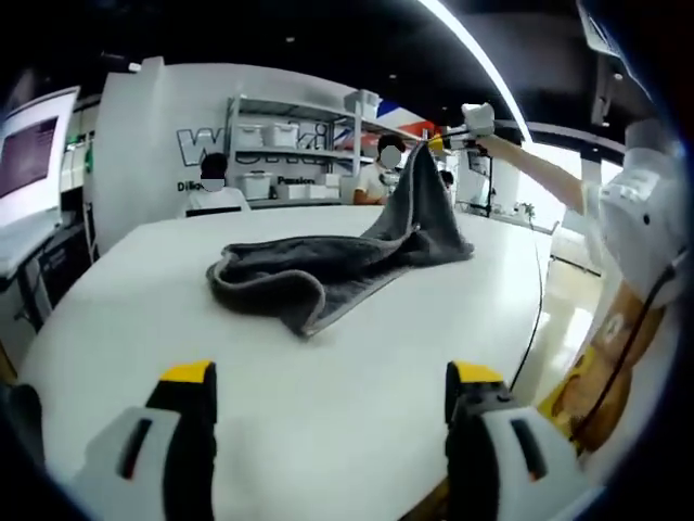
the surface at (385,368) depth value: 18 cm
the surface at (190,218) vs the white tabletop at (325,402) depth delta: 76 cm
the white tabletop at (325,402)–the grey towel at (347,266) distance: 22 cm
estimated 3D distance, the surface at (218,304) to the surface at (190,218): 90 cm
the surface at (277,78) distance from lens: 265 cm
the surface at (385,368) / the surface at (191,264) distance: 39 cm
